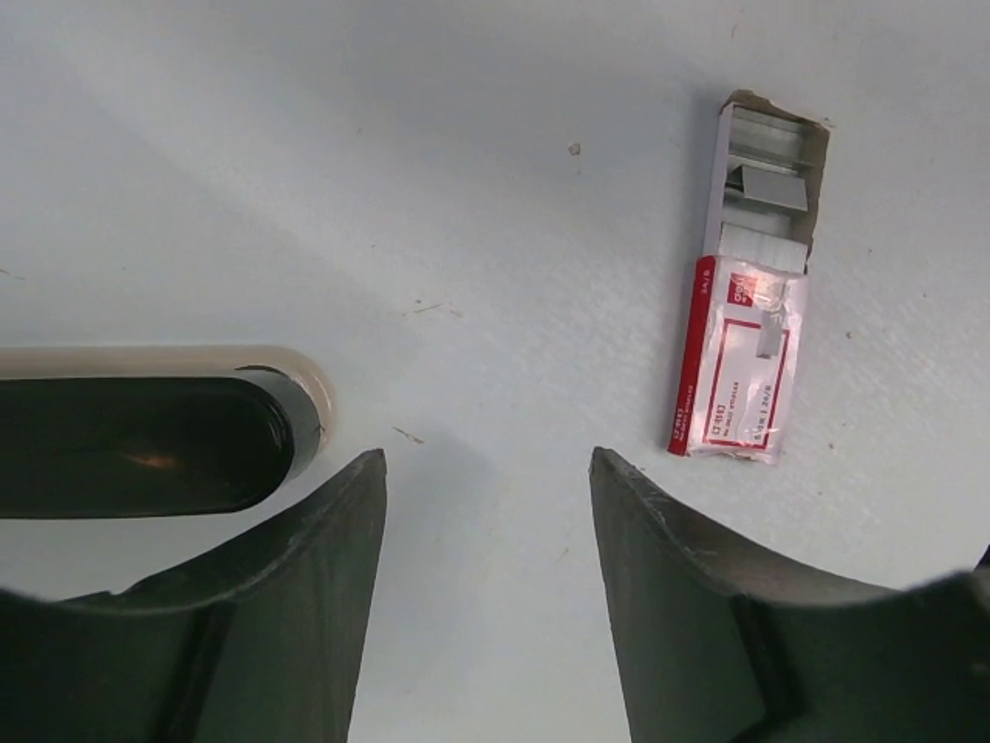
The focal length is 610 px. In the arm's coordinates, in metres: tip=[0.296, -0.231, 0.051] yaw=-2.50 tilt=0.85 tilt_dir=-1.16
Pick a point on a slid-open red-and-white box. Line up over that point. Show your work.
Slid-open red-and-white box: pixel (751, 274)
Spot straight below the gripper: (459, 424)
Error right in the picture ≈ 0.100 m
Error up in the picture ≈ 0.048 m
Picture right, in the arm's axes = (cos(yaw), sin(yaw)) = (cos(-2.50), sin(-2.50)) = (-0.801, -0.598)
Picture up, in the arm's axes = (-sin(yaw), cos(yaw)) = (0.598, -0.801)
Move = error right * picture right + error up * picture up = 0.100 * (-0.801, -0.598) + 0.048 * (0.598, -0.801) = (-0.051, -0.098) m
Target = tip + move = (0.296, -0.231) + (-0.051, -0.098) = (0.245, -0.329) m
Distance to move = sqrt((-0.051)^2 + (-0.098)^2) = 0.110 m
Lined up already (within 0.02 m)? 0.110 >= 0.02, so no
